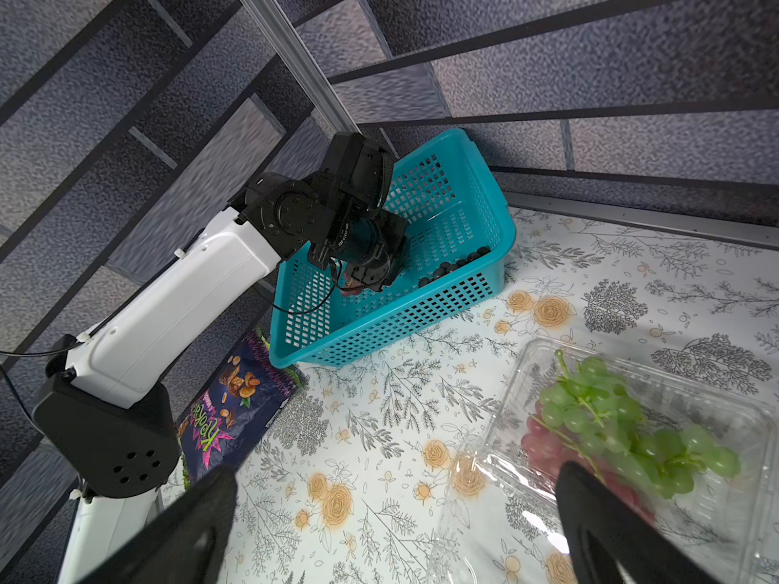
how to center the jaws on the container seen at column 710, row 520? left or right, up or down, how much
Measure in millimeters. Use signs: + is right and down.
(238, 163)
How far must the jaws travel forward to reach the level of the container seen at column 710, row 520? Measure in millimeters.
88
